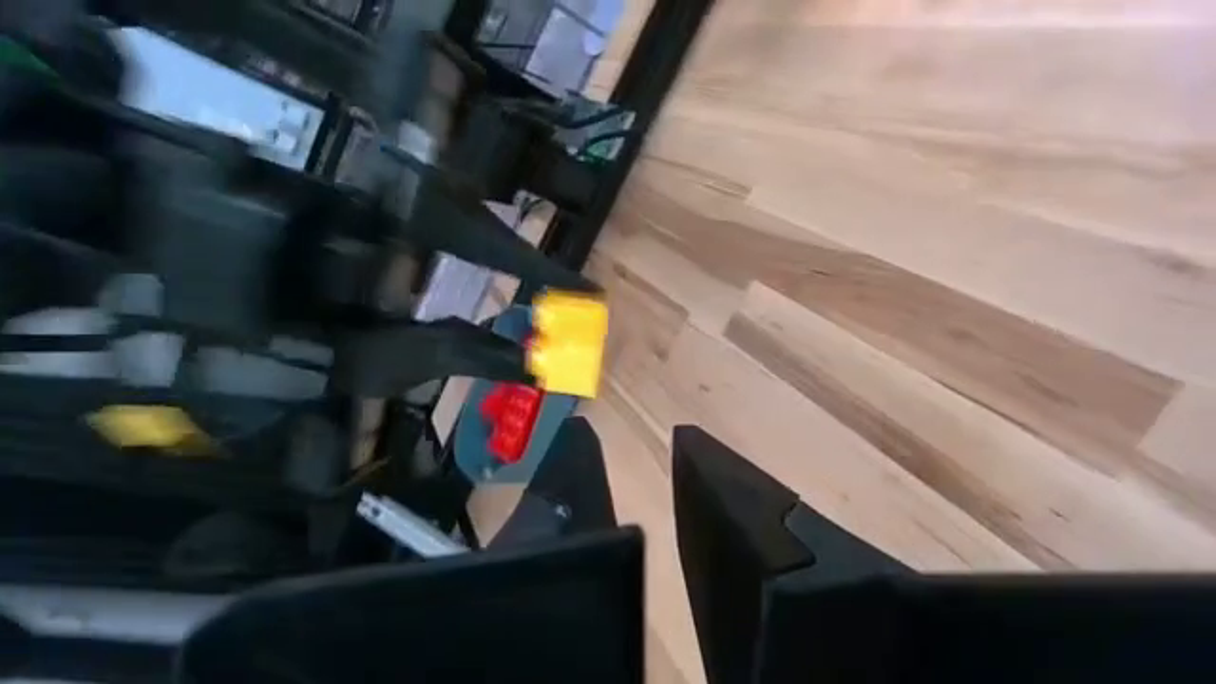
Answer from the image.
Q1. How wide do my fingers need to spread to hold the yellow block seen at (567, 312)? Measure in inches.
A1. roughly 1.1 inches

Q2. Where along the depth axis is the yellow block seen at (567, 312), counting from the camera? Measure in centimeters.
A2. The depth is 23.1 centimeters.

